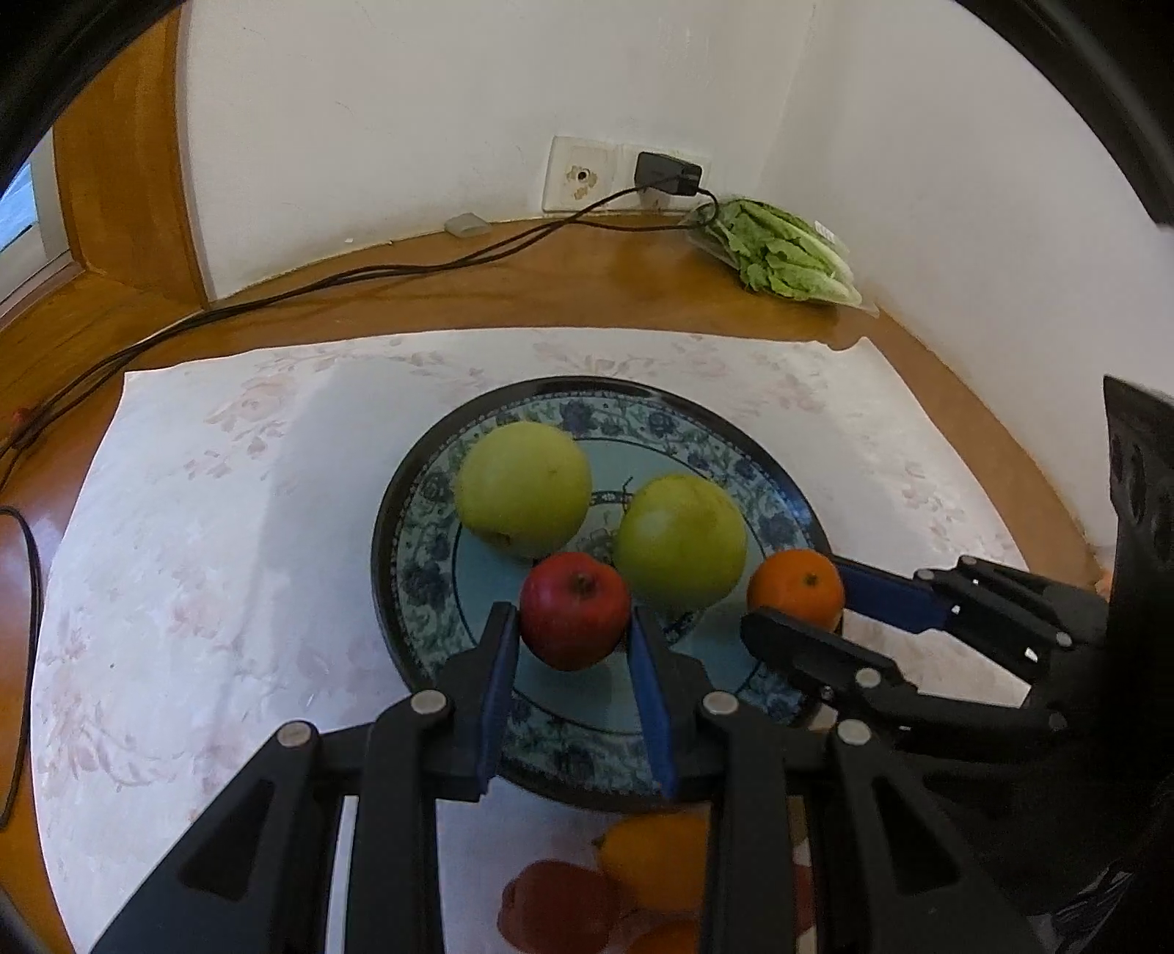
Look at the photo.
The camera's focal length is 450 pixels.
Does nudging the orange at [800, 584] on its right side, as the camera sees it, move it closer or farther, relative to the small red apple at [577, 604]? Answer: closer
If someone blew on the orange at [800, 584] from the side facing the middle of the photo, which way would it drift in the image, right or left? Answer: right
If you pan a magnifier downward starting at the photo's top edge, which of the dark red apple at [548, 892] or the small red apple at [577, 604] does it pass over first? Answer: the small red apple
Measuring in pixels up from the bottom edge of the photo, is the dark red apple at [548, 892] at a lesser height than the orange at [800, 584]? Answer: yes
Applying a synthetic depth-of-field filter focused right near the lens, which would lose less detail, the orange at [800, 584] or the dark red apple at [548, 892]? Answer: the dark red apple
